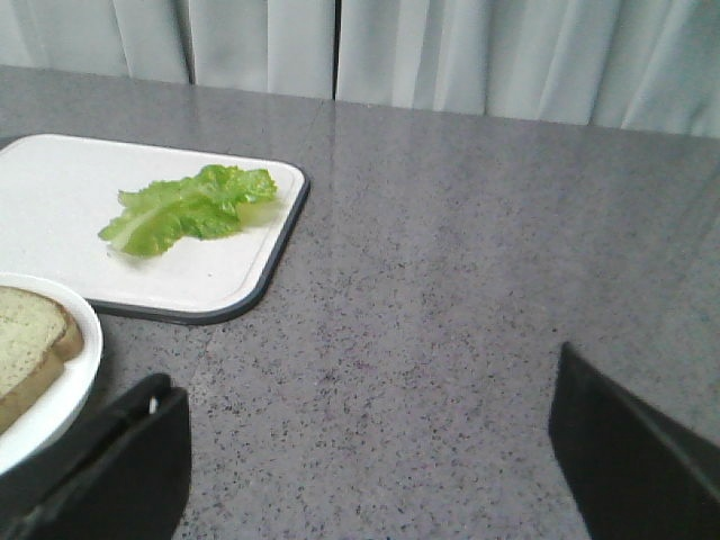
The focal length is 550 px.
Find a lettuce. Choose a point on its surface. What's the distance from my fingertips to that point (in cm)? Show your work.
Where the fingertips would meet: at (370, 409), depth ≈ 11.7 cm
Lettuce: at (200, 205), depth ≈ 46.9 cm
Forward = object depth - fingertip depth = 46.9 - 11.7 = 35.2 cm
Right of the fingertips ≈ -13.5 cm
Down from the fingertips ≈ -7.6 cm
Total distance = sqrt(forward^2 + right^2 + down^2) = sqrt(35.2^2 + (-13.5)^2 + (-7.6)^2) = 38.5 cm
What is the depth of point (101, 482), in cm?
8.3
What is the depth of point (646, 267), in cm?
47.3
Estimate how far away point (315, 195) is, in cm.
53.9
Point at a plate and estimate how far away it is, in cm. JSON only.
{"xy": [48, 419], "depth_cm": 30.7}
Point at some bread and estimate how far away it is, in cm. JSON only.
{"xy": [41, 336], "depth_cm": 33.2}
